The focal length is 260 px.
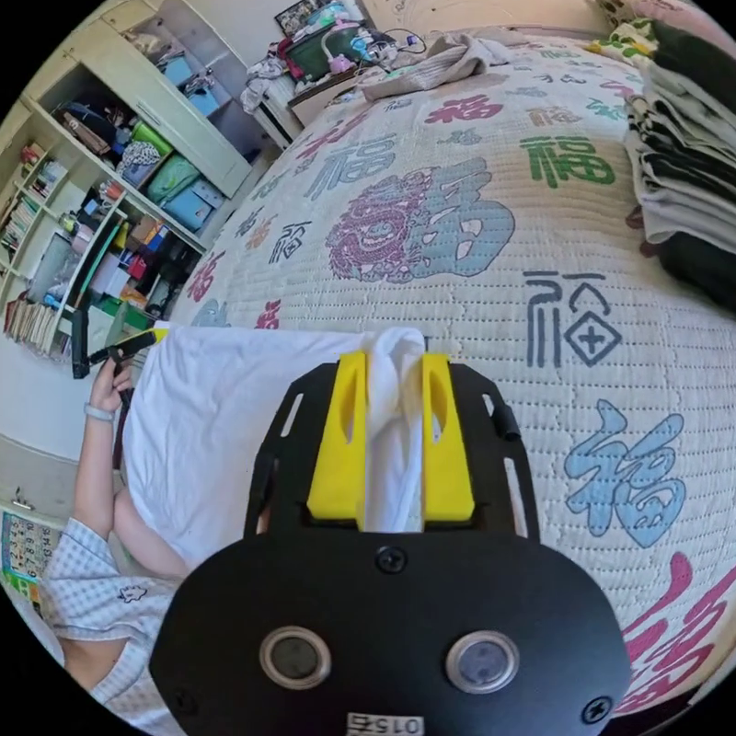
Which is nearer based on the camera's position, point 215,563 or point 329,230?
point 215,563

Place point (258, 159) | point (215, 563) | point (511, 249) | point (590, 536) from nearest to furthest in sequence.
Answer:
point (215, 563) < point (590, 536) < point (511, 249) < point (258, 159)

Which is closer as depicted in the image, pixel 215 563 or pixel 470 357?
pixel 215 563

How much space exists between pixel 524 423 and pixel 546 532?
0.062 meters

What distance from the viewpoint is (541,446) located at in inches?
4.48

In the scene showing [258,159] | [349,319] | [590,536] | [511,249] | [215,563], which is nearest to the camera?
[215,563]

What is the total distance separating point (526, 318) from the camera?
0.136m

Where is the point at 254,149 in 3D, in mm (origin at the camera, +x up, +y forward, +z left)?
(2005, 1779, 1121)

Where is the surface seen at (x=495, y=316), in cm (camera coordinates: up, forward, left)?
(3.2, 14.6, -7.9)

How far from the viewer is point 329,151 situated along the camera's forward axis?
0.359 meters

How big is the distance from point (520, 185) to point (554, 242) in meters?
0.072

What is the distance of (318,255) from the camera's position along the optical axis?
247 mm

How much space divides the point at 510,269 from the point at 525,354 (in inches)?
2.43

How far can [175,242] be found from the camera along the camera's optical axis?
135.4 centimetres

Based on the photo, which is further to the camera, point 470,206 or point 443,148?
point 443,148

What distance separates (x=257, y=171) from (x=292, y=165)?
1.891 meters

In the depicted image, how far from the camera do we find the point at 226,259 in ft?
1.249

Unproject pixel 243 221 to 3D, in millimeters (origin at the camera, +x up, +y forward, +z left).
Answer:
(277, 423, 246)

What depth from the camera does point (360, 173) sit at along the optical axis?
281 mm

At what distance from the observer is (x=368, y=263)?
211 millimetres

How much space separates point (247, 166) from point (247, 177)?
100 millimetres

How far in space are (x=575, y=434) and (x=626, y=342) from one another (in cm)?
6.4

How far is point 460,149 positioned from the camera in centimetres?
21.2
